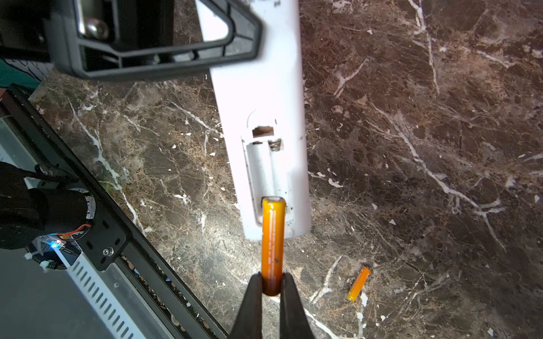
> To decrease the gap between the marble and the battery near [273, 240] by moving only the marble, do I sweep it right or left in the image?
left
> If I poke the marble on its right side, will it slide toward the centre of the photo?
yes
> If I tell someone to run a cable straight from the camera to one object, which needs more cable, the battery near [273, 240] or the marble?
the marble
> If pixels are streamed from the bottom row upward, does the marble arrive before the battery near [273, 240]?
no
